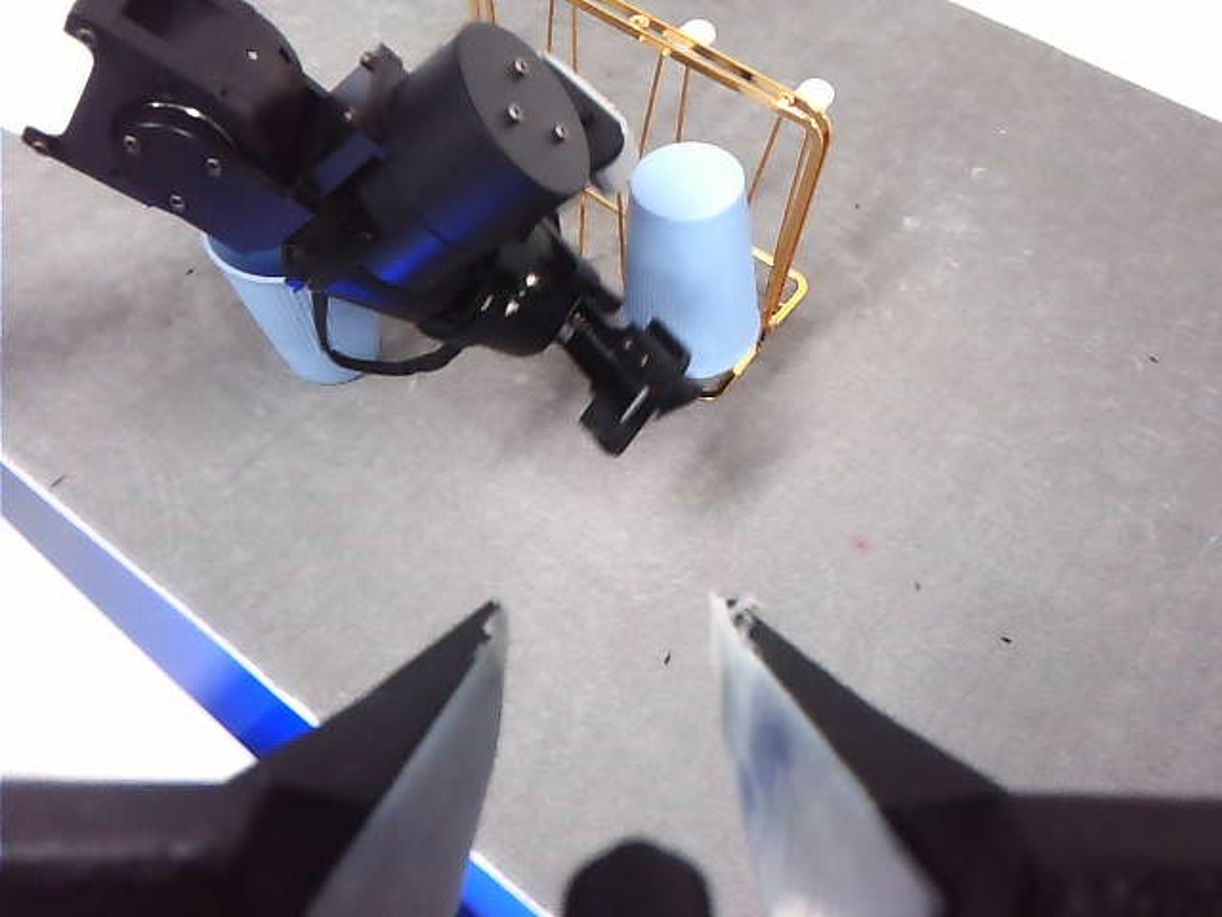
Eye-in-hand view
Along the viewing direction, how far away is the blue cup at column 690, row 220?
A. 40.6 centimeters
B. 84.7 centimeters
A

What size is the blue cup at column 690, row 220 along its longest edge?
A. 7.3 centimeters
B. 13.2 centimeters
B

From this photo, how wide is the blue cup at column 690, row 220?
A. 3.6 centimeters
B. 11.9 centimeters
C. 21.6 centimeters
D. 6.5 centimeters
D

